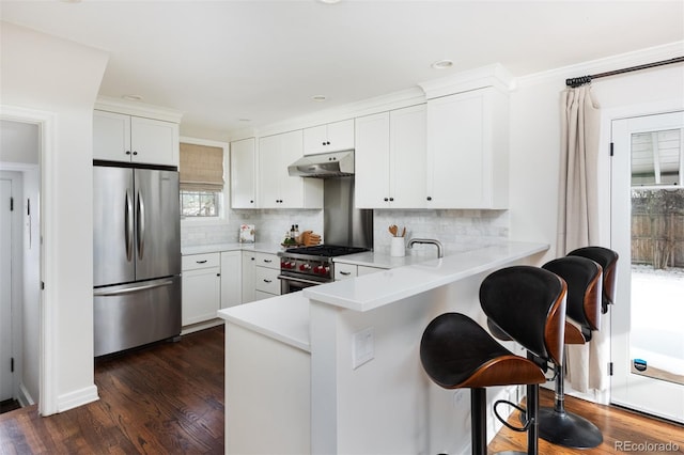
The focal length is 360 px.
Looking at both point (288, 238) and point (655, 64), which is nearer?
point (655, 64)

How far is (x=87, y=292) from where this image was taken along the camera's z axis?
2.68m

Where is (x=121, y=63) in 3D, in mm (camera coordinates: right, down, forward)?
(-1581, -1175, 2609)

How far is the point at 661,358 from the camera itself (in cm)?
246

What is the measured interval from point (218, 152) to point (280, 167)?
1.13 metres

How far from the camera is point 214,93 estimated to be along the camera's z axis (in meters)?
3.31

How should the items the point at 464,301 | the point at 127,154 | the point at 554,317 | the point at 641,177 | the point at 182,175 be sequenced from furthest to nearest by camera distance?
the point at 182,175, the point at 127,154, the point at 641,177, the point at 464,301, the point at 554,317

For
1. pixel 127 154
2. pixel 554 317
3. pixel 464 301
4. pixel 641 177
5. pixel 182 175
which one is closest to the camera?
pixel 554 317

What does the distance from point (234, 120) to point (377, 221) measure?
2085 millimetres

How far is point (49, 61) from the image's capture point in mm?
2273

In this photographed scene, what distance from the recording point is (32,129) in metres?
3.07

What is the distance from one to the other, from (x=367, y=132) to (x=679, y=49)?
90.6 inches

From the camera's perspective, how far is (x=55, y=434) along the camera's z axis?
231 cm

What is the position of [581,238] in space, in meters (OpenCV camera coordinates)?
(1.71, 0.08, 2.59)

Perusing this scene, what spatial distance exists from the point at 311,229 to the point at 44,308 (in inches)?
108

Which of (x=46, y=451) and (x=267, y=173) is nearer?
(x=46, y=451)

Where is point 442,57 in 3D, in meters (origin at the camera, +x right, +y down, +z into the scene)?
(0.70, -1.17, 2.51)

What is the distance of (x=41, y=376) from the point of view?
2527 millimetres

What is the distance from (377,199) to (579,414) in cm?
228

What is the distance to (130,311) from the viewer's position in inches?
138

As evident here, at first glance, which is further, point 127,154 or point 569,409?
point 127,154

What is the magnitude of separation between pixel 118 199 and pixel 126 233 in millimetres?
325

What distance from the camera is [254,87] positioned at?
3133mm
